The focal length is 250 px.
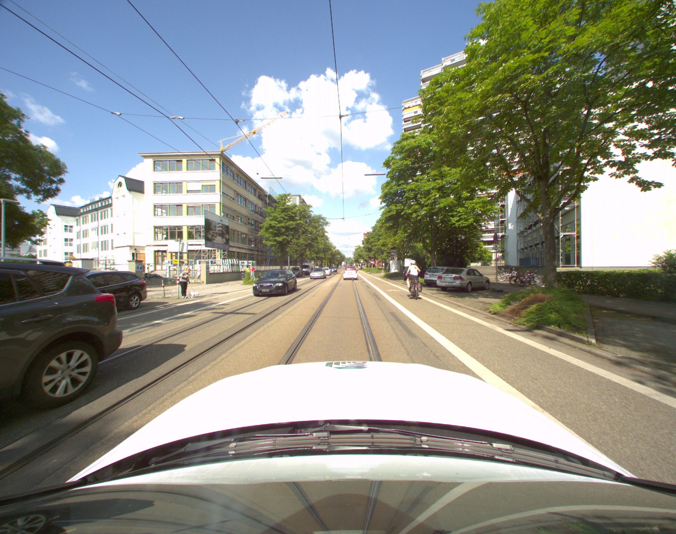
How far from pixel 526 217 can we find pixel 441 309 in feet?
24.7

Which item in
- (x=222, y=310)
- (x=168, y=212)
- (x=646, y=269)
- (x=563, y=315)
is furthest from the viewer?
(x=168, y=212)

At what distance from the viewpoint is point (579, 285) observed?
42.0 feet

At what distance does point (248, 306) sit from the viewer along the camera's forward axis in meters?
10.1

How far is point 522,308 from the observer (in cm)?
700

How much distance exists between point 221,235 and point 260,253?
3712cm

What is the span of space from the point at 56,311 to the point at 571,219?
76.5 ft

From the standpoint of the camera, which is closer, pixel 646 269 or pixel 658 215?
pixel 646 269

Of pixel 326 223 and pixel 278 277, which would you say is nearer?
pixel 278 277

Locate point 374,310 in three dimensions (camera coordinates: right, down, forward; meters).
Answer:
(1.08, 1.52, 8.63)

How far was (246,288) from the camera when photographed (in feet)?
66.2

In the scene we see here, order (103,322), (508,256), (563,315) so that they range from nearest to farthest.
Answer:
1. (103,322)
2. (563,315)
3. (508,256)

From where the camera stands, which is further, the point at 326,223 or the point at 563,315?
the point at 326,223

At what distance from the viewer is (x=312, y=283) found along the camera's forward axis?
24.0 metres

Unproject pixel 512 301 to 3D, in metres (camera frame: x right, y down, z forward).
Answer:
(5.47, 1.14, 8.15)

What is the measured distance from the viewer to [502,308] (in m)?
7.72

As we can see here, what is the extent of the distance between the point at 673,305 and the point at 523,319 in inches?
289

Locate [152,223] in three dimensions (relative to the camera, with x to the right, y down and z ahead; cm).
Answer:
(-3282, -707, 4356)

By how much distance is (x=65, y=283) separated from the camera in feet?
10.3

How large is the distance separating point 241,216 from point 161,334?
50899mm

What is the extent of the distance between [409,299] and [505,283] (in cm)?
1316

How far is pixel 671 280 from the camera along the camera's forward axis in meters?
9.13

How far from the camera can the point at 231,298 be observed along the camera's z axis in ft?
42.0
